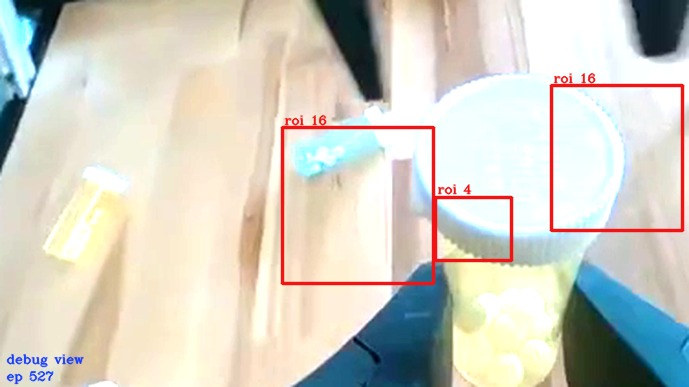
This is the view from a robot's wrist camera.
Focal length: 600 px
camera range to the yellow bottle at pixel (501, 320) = 9.2 cm.
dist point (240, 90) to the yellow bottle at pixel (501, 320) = 40.7 cm.
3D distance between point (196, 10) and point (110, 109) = 11.0 cm.
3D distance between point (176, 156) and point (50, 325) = 13.6 cm.
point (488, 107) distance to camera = 7.9 cm.
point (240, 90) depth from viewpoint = 47.3 cm.
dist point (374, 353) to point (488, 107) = 3.5 cm.
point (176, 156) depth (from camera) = 46.2 cm.
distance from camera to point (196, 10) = 53.5 cm.
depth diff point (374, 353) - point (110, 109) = -43.7 cm.
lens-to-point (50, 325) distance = 42.6 cm.
